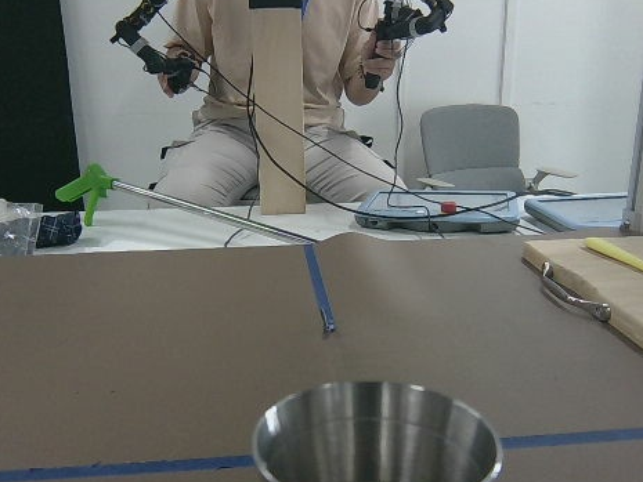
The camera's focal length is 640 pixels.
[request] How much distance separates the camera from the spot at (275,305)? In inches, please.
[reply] The depth is 21.1 in.
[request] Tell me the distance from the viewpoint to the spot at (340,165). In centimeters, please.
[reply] Roughly 153.6 cm.
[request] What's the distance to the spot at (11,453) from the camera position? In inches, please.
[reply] It's roughly 13.2 in from the lens.
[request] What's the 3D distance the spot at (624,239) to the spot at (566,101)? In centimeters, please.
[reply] Just about 224.2 cm.
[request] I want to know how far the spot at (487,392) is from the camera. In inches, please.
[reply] Somewhere near 15.3 in.
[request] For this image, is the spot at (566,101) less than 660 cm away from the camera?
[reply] Yes.
